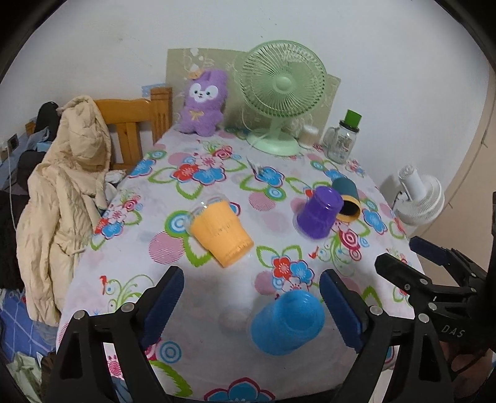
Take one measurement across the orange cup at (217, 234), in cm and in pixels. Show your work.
Physical size ≈ 6.0 cm
Edge pixels: (204, 247), (236, 216)
Size in pixels = √((236 - 204)² + (247 - 216)²) = 45 px
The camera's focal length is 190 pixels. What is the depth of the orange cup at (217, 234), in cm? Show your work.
Depth = focal length × physical size / size in pixels = 190 × 6.0 / 45 = 25.3 cm
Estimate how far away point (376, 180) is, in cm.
80.2
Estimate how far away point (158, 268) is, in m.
0.240
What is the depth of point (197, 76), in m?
0.459
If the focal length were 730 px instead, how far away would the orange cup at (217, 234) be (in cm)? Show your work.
Depth = focal length × physical size / size in pixels = 730 × 6.0 / 45 = 97.3 cm
